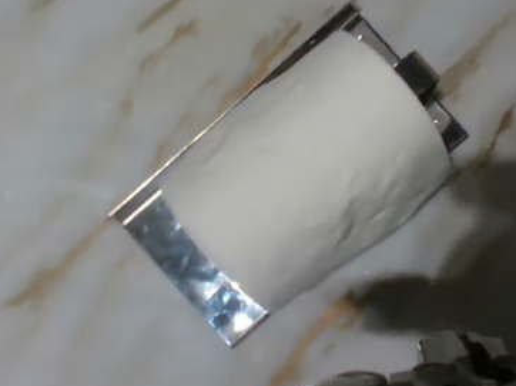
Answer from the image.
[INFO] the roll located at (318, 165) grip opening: 4 inches.
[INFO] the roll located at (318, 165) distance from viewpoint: 10 inches.
